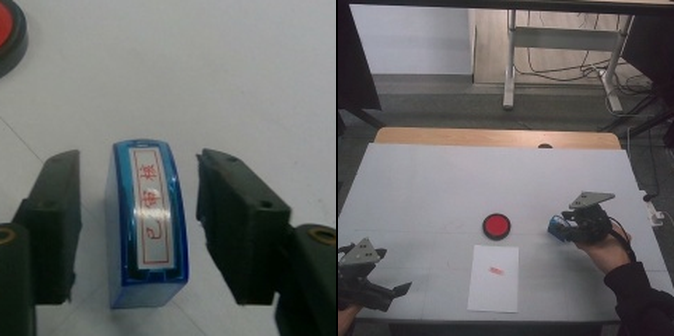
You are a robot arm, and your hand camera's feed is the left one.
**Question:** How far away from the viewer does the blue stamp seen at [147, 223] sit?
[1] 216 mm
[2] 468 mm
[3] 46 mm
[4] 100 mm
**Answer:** 4

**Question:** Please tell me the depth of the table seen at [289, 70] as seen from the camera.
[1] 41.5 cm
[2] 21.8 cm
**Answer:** 2

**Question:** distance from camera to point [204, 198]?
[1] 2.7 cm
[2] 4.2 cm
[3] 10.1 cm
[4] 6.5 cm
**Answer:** 3

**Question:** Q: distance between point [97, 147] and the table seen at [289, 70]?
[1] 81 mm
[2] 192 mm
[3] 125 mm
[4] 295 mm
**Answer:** 3

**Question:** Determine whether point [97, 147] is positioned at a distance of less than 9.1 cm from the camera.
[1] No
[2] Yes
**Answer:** 1

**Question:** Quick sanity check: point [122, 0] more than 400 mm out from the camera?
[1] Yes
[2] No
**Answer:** 2

